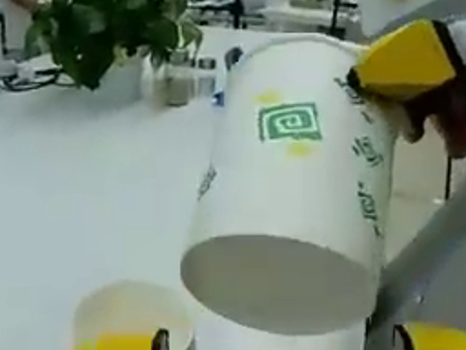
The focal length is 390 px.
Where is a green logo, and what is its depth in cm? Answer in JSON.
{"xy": [288, 123], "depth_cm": 10.9}
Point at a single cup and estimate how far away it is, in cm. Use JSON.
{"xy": [122, 314], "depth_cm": 20.3}
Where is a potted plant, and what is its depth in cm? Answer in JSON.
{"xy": [115, 20], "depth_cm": 70.1}
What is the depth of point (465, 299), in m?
0.279
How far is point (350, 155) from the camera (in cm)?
10.8
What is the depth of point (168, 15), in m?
0.758
